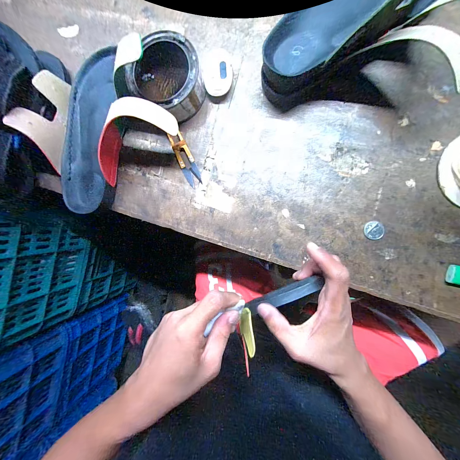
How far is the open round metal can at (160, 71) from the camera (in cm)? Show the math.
Endpoints: (126, 65), (200, 108)
Physical size ≈ 12.4 cm
Apparent size = √((200 - 126)² + (108 - 65)²) = 86 px
Focal length ≈ 200 px
Depth = focal length × physical size / apparent size = 200 × 12.4 / 86 = 28.8 cm
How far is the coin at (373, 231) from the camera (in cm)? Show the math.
Endpoints: (363, 230), (384, 230)
Physical size ≈ 2.9 cm
Apparent size = 384 - 363 = 21 px
Depth = focal length × physical size / apparent size = 200 × 2.9 / 21 = 27.6 cm
